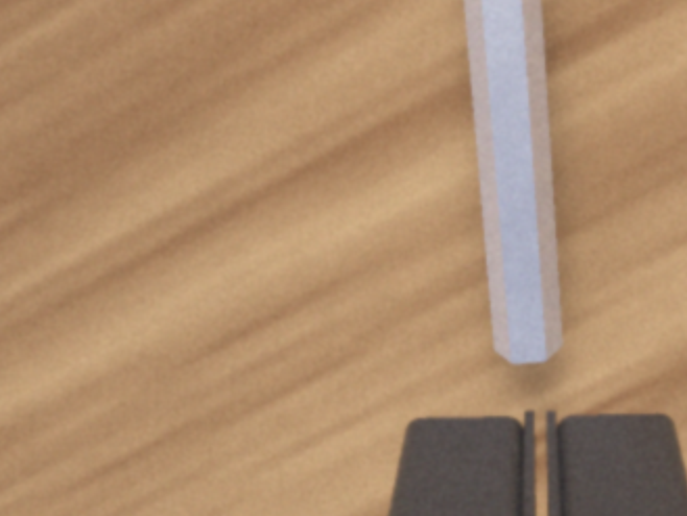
Operator: In three-dimensional space, how far apart are point [456, 253] and point [55, 63]?
A. 1.6 cm
B. 5.8 cm
C. 10.9 cm
D. 3.1 cm
Robot: B
Operator: I'm wondering how far point [556, 278] is from point [349, 191].
A. 5.4 cm
B. 16.7 cm
C. 9.5 cm
D. 3.1 cm
Robot: D
Operator: What's the distance from my viewpoint to point [556, 278]?
A. 14.3 cm
B. 30.4 cm
C. 64.7 cm
Robot: A
Operator: depth of point [456, 253]
A. 14.9 cm
B. 21.6 cm
Robot: A
Operator: What's the camera's distance to point [55, 63]?
A. 25.5 cm
B. 14.7 cm
Robot: B
Operator: distance from camera to point [349, 191]?
A. 29.3 cm
B. 115.8 cm
C. 14.8 cm
D. 58.3 cm
Robot: C
